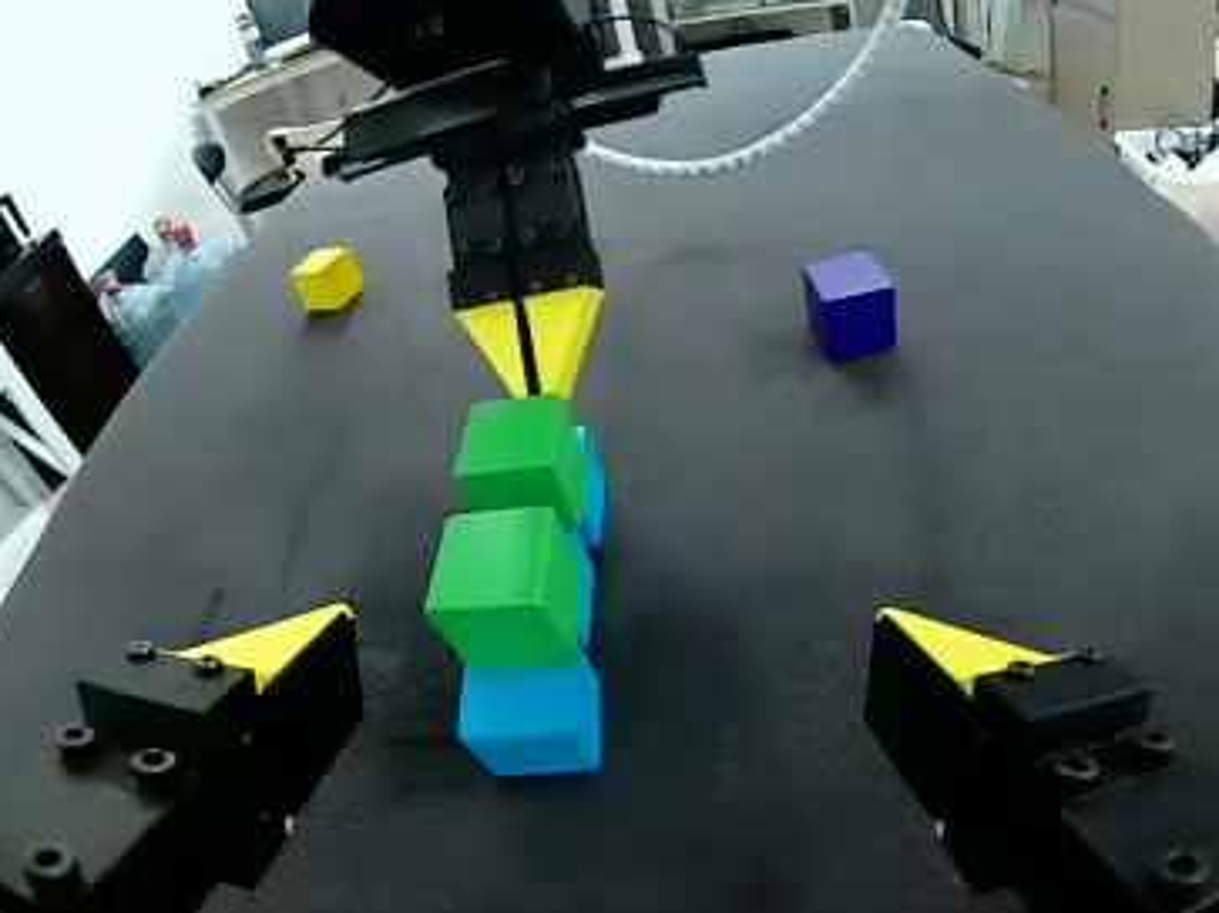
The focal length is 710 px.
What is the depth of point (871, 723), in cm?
10.0
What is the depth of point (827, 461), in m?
0.241
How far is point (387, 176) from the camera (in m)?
0.636
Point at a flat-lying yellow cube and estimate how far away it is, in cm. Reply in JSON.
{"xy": [327, 276], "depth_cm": 41.6}
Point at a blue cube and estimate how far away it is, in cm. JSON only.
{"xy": [528, 723], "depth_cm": 15.9}
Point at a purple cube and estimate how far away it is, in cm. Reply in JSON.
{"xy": [851, 286], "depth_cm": 26.6}
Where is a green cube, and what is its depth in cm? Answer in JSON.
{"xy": [505, 589], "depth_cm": 16.0}
